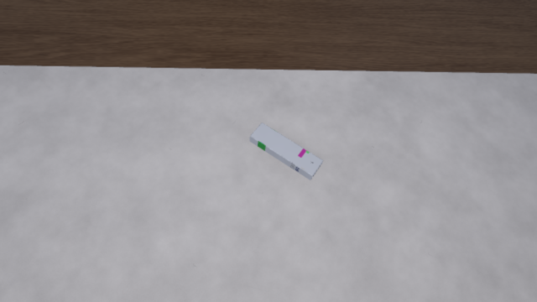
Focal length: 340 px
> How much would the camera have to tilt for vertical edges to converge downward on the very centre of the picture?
About 30 deg
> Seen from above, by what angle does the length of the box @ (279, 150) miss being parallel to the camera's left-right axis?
About 34 deg
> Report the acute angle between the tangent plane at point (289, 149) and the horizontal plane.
About 0 deg
